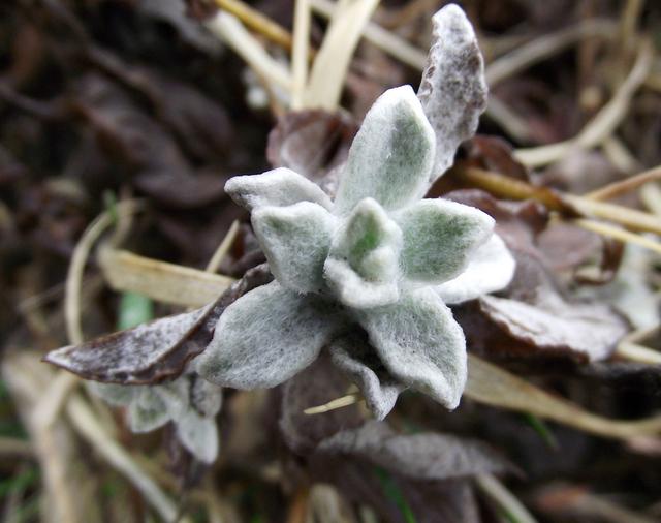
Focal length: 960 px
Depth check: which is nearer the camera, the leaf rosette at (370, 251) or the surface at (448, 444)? the leaf rosette at (370, 251)
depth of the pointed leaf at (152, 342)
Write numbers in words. thirteen centimetres
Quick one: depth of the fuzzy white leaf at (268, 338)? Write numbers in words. twelve centimetres
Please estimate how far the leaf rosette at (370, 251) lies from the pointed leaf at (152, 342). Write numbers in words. four centimetres
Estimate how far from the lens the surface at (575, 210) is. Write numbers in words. sixteen centimetres
